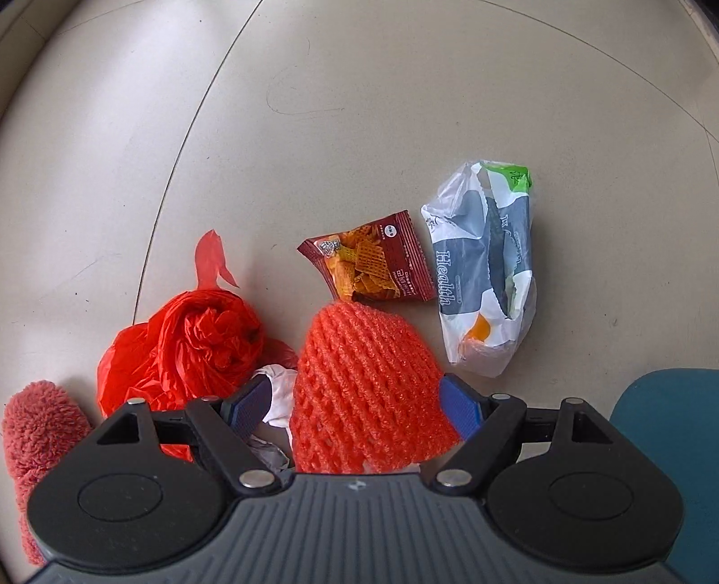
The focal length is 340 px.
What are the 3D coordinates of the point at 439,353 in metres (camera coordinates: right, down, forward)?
(0.049, 0.035, 0.195)

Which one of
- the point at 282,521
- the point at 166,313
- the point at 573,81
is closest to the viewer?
the point at 282,521

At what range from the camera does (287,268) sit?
8.09 inches

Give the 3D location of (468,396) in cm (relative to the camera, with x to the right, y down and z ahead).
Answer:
(3.8, 3.4, 10.5)

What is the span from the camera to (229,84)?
0.717ft

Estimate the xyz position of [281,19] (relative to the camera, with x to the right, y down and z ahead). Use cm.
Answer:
(-6.9, -25.2, 22.4)

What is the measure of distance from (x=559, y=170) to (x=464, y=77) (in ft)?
0.344

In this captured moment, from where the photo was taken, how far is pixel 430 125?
21.4cm

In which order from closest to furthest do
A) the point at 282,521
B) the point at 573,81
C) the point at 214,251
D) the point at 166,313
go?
the point at 282,521
the point at 166,313
the point at 214,251
the point at 573,81

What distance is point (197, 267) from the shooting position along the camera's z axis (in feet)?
0.607

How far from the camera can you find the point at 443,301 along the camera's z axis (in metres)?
0.181

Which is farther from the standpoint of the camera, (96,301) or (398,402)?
(96,301)

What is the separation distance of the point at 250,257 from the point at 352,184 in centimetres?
8.1

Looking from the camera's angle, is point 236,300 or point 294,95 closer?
point 236,300

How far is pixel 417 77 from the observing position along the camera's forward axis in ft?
0.714

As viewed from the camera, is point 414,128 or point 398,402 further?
point 414,128

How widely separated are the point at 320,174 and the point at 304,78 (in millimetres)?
89

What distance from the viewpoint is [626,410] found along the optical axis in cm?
18.1

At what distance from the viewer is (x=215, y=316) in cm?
16.3

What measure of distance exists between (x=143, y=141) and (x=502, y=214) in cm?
27.3

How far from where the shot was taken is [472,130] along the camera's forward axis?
0.701 ft

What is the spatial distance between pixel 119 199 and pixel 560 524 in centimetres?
30.6

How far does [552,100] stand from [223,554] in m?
0.334
